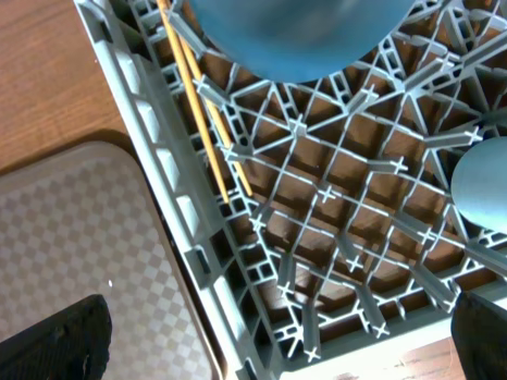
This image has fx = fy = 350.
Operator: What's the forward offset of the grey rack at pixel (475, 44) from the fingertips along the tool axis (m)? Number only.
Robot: 0.258
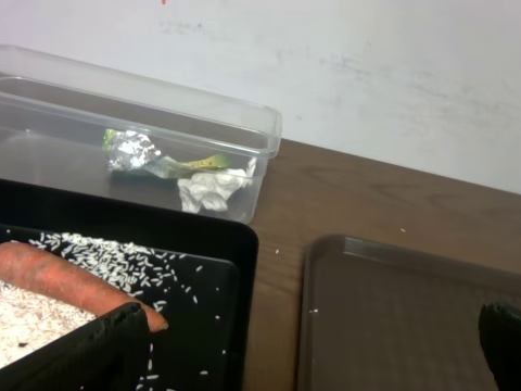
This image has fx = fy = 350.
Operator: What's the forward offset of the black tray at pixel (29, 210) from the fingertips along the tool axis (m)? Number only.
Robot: 0.192
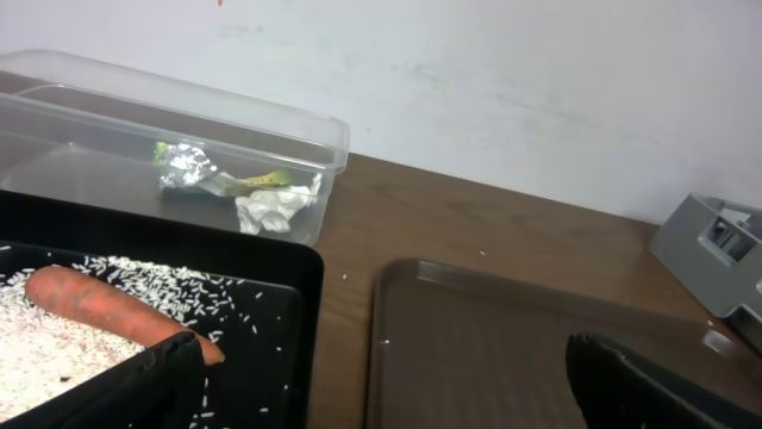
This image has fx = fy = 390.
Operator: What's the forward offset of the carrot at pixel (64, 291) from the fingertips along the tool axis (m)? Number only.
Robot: 0.127
